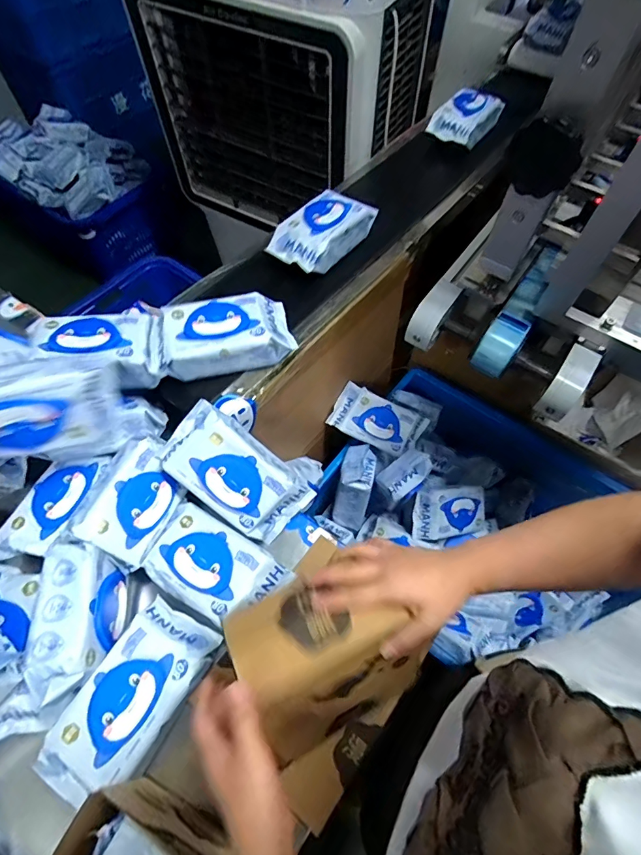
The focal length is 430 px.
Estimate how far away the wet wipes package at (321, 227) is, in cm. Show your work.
Edge pixels: (285, 264), (359, 201)
Physical size ≈ 18.8 cm
Apparent size = sqrt((359 - 285)^2 + (264 - 201)^2) = 97 px
Depth = focal length * physical size / apparent size = 430 * 18.8 / 97 = 83.3 cm
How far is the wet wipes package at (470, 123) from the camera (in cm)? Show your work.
Edge pixels: (478, 90), (452, 143)
Physical size ≈ 14.6 cm
Apparent size = sqrt((478 - 452)^2 + (143 - 90)^2) = 59 px
Depth = focal length * physical size / apparent size = 430 * 14.6 / 59 = 106.4 cm
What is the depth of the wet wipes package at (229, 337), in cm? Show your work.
Edge pixels: (163, 358), (294, 338)
Physical size ≈ 21.0 cm
Apparent size = sqrt((294 - 163)^2 + (358 - 338)^2) = 133 px
Depth = focal length * physical size / apparent size = 430 * 21.0 / 133 = 67.9 cm
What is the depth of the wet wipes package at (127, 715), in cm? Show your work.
Edge pixels: (191, 617), (60, 797)
Physical size ≈ 27.4 cm
Apparent size = sqrt((191 - 60)^2 + (797 - 617)^2) = 223 px
Depth = focal length * physical size / apparent size = 430 * 27.4 / 223 = 52.8 cm
